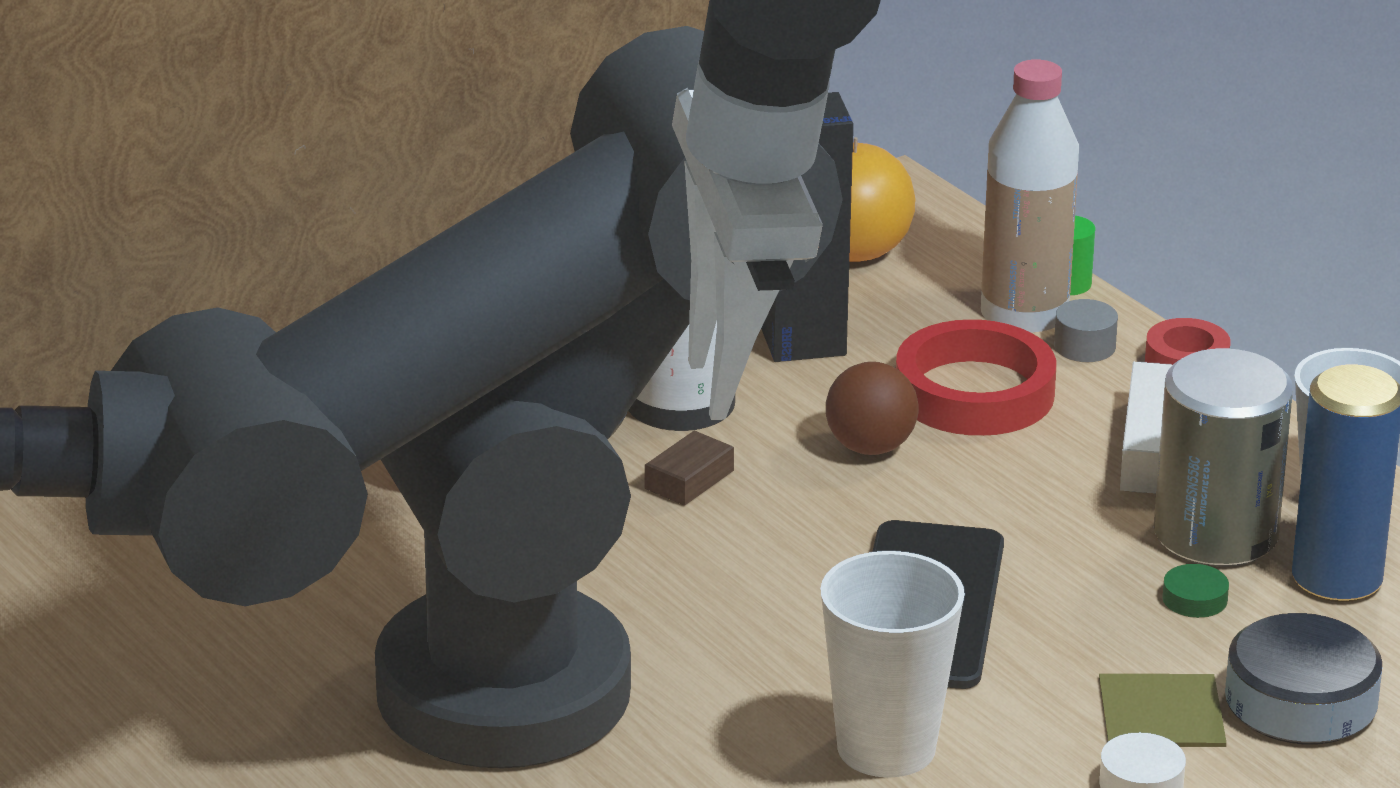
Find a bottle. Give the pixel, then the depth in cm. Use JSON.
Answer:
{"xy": [1030, 204], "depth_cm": 262.6}

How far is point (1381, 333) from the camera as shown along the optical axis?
391.8 centimetres

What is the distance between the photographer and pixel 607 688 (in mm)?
2286

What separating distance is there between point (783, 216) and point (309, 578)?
376 mm

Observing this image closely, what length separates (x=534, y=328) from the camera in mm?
2142

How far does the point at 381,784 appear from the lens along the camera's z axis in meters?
2.26

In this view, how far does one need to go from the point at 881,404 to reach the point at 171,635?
0.45 m

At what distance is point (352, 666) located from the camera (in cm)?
235.7

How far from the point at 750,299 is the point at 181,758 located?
52.9cm

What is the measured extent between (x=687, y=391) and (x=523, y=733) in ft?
1.18

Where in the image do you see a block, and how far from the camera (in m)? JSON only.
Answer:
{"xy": [689, 467], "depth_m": 2.500}

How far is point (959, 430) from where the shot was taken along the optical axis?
256.9cm

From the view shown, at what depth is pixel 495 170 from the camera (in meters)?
2.88

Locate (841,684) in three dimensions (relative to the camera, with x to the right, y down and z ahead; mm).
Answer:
(76, 157, 2249)

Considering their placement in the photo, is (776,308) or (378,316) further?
(776,308)

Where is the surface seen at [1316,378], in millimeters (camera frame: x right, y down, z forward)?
(351, -9, 2376)

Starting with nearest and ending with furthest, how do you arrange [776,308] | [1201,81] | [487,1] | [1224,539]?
[1224,539], [776,308], [487,1], [1201,81]

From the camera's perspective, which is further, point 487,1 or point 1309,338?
point 1309,338

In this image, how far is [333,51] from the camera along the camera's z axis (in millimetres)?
2744
